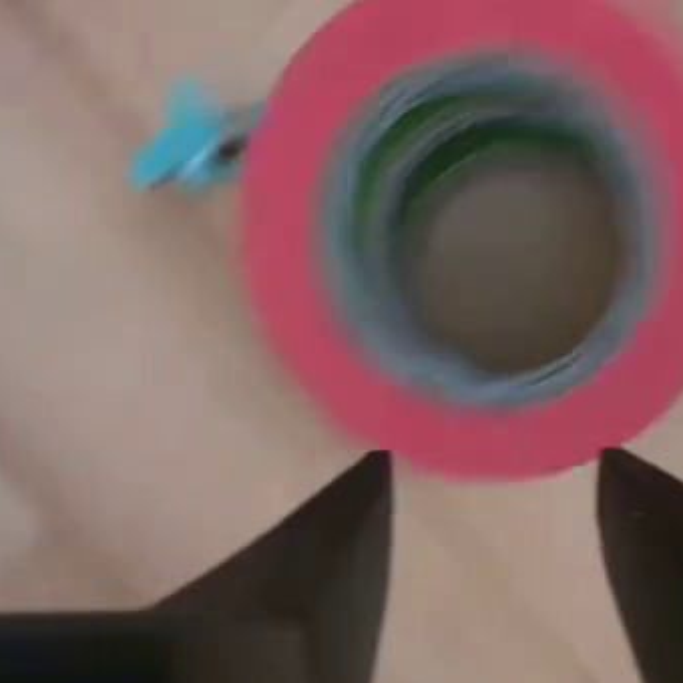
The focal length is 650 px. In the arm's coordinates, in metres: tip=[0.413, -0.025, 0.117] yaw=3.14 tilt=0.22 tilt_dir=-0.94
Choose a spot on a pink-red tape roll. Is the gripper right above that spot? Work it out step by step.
Pink-red tape roll: at (388, 37)
Spot straight below the gripper: (511, 399)
Gap right in the image ≈ -0.030 m
Gap up in the image ≈ 0.086 m
Image right, in the arm's axes = (cos(yaw), sin(yaw)) = (cos(3.14), sin(3.14)) = (-1.000, 0.002)
Image up, in the arm's axes = (-sin(yaw), cos(yaw)) = (-0.002, -1.000)
Move = gap right × image right + gap up × image up = -0.030 × (-1.000, 0.002) + 0.086 × (-0.002, -1.000) = (0.030, -0.086) m
New position = tip + move = (0.413, -0.025) + (0.030, -0.086) = (0.443, -0.111) m
Distance to move = √(0.030² + (-0.086)²) = 0.091 m
Lined up (within 0.02 m)? 0.091 ≥ 0.02, so no
